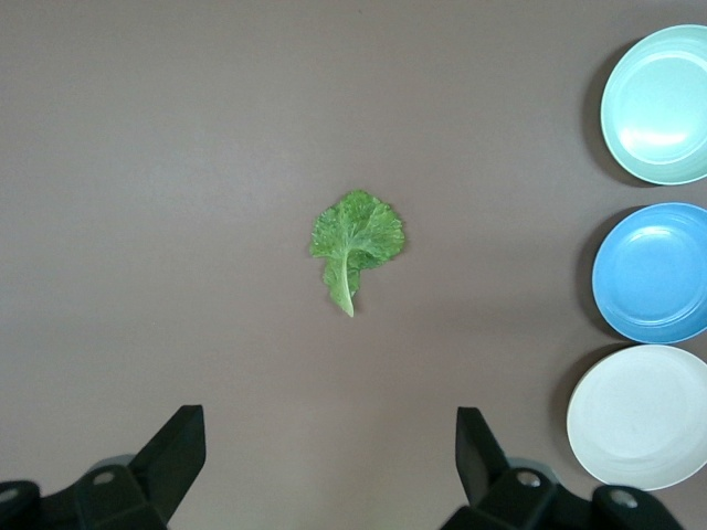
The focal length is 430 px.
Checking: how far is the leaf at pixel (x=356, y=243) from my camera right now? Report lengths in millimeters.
Approx. 592 mm
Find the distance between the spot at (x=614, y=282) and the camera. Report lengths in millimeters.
Approx. 603 mm
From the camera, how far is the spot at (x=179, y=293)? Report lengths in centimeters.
Approx. 62.9 cm
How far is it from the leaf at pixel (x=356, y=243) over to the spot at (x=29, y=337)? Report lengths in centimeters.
Approx. 51.8 cm
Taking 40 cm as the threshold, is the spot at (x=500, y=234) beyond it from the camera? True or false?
True
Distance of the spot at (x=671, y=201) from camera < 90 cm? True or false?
True
